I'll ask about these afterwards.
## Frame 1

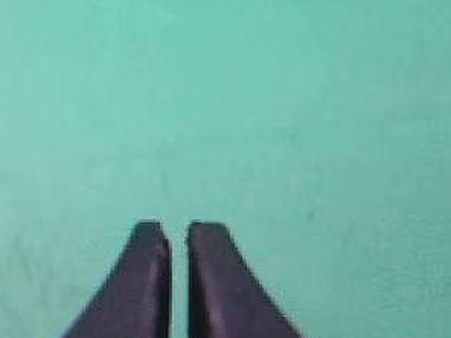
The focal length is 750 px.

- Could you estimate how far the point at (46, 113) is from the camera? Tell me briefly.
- That's 42.2 cm.
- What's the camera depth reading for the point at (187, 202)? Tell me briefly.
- It's about 37.5 cm away.
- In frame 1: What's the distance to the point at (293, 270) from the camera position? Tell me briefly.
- The point at (293, 270) sits about 34.6 cm away.
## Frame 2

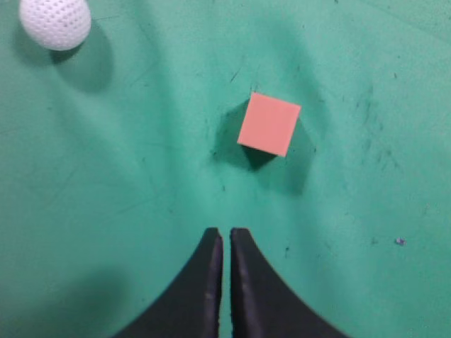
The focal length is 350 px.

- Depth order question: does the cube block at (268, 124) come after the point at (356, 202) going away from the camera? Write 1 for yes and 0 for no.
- 0
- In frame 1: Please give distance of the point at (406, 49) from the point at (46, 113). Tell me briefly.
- About 20.4 cm, straight-line.
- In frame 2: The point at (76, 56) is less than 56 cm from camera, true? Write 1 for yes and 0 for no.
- 1
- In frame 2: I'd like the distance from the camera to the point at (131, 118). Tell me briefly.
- Roughly 24.6 cm from the viewpoint.
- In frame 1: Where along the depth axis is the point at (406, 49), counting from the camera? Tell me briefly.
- About 41.2 cm from the camera.
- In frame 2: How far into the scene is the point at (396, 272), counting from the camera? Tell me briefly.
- 24.4 cm.
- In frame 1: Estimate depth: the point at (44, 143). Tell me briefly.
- Its depth is about 40.8 cm.
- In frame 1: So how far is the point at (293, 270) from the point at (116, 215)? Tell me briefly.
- I'd say 9.2 cm.
